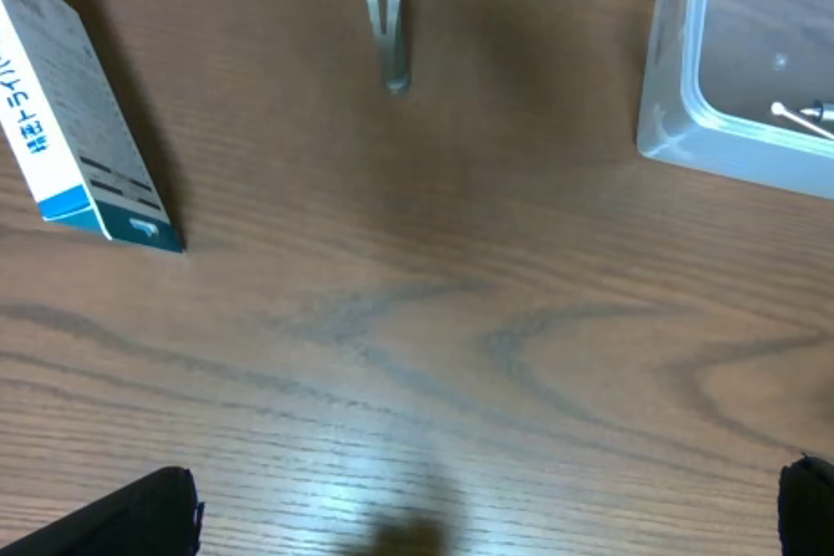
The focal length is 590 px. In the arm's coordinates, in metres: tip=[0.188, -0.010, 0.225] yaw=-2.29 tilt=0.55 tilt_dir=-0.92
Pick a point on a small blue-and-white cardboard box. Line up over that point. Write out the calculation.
Small blue-and-white cardboard box: at (65, 127)
Where the gripper would land: (436, 376)
Offset right in the image ≈ -0.165 m
Offset up in the image ≈ 0.111 m
Image right, in the arm's axes = (cos(yaw), sin(yaw)) = (cos(-2.29), sin(-2.29)) = (-0.659, -0.752)
Image up, in the arm's axes = (-sin(yaw), cos(yaw)) = (0.752, -0.659)
Move = offset right × image right + offset up × image up = -0.165 × (-0.659, -0.752) + 0.111 × (0.752, -0.659) = (0.192, 0.051) m
Target = tip + move = (0.188, -0.010) + (0.192, 0.051) = (0.380, 0.041) m
Length of the move = √(0.192² + 0.051²) = 0.199 m
Lined up before moving (within 0.02 m)? 0.199 ≥ 0.02, so no
